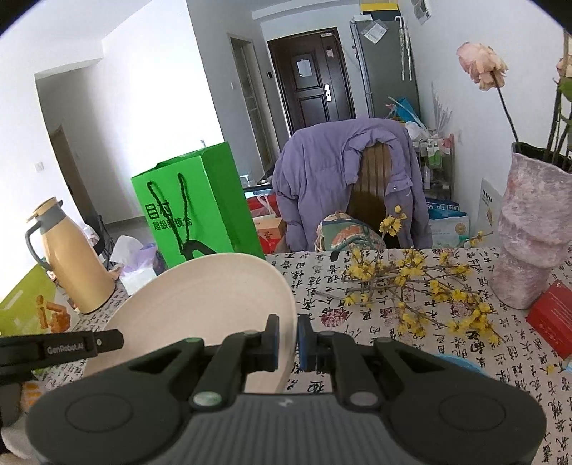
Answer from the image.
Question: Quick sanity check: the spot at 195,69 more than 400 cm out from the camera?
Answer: no

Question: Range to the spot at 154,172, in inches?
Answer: 15.8 in

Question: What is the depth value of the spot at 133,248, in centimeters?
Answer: 62.8 cm

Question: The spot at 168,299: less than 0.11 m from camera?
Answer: no

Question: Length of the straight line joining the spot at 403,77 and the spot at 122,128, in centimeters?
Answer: 345.5 cm

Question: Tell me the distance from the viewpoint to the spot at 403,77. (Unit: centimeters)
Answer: 212.7 cm

